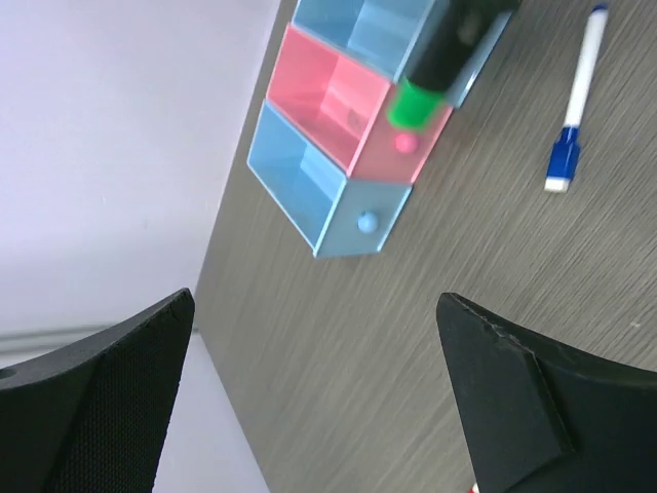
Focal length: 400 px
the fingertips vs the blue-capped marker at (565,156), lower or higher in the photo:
lower
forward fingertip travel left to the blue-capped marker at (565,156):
12.0 cm
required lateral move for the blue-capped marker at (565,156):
right
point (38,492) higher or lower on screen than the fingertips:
lower
